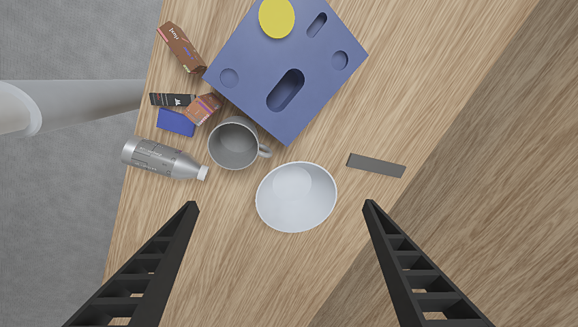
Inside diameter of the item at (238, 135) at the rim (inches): 3.1 in
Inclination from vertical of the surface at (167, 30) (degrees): 90 degrees
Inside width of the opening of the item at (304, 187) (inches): 6.3 in
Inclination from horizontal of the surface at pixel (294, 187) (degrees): 0 degrees
